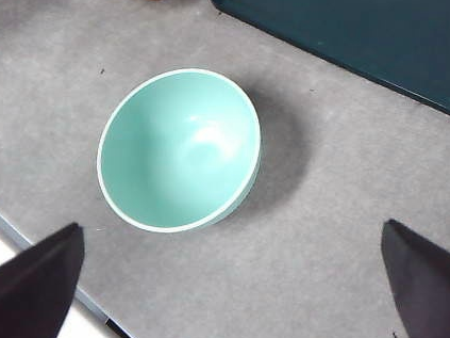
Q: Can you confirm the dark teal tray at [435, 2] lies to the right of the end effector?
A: yes
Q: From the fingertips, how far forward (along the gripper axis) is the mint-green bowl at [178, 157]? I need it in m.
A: 0.25 m
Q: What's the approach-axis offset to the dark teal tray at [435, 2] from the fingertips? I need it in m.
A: 0.28 m
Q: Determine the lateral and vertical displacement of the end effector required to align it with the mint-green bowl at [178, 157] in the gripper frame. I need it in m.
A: 0.04 m to the left; 0.09 m down
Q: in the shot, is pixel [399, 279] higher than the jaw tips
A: no
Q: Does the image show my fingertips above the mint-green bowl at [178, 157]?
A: no
